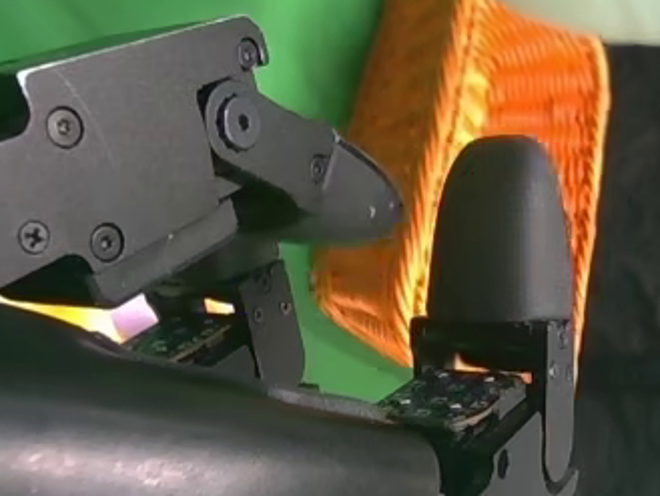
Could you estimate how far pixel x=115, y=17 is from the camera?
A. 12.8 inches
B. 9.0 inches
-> A
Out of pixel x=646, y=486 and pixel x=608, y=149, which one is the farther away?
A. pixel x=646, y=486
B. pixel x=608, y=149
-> B
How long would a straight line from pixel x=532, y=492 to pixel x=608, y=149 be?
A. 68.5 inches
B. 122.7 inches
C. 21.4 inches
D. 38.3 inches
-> D
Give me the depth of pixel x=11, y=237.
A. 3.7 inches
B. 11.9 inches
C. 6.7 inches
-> A
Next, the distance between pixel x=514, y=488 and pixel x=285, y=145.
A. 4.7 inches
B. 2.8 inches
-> B
